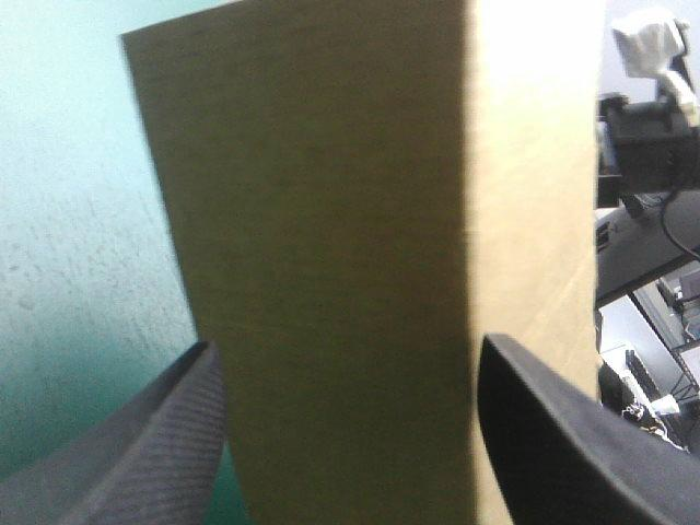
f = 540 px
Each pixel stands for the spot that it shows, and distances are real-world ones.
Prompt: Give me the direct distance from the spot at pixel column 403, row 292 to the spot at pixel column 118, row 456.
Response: Approximately 0.064 m

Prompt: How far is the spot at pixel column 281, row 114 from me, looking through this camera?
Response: Approximately 0.116 m

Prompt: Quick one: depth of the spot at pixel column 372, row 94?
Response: Approximately 0.107 m

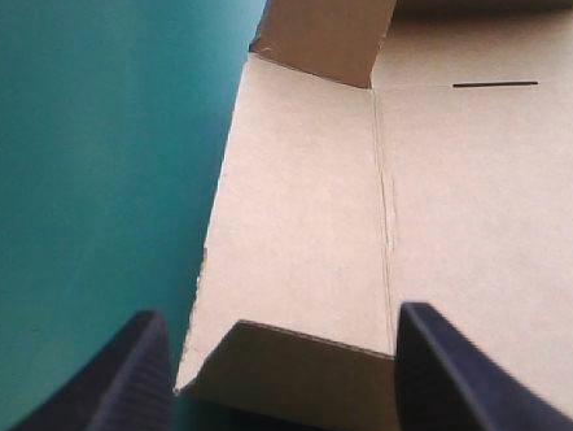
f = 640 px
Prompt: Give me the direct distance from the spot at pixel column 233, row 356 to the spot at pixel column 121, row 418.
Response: Approximately 0.163 m

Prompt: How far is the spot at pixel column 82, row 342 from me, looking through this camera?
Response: Approximately 0.332 m

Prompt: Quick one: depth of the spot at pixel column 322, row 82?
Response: Approximately 0.492 m

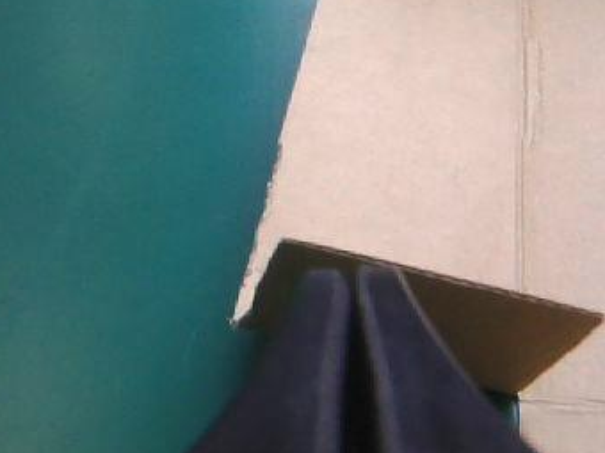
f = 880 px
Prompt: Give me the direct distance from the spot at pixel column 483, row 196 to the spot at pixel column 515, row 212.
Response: Approximately 0.014 m

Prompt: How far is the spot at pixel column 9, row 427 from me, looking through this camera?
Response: Approximately 0.315 m

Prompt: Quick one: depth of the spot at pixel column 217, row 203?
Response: Approximately 0.373 m

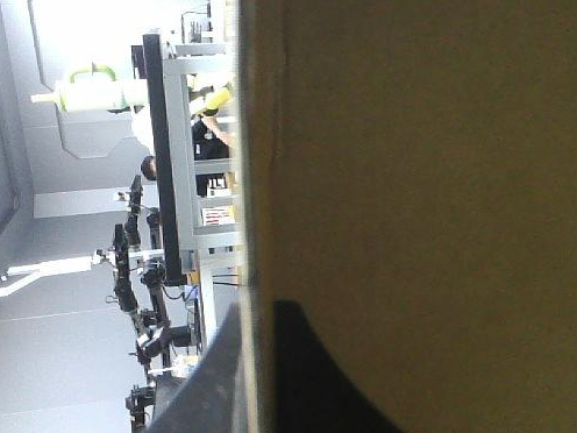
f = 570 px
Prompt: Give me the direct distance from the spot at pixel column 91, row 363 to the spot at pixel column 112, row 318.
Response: Approximately 0.526 m

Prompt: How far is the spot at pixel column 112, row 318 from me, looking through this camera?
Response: Approximately 4.415 m

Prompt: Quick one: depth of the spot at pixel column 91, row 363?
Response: Approximately 3.939 m

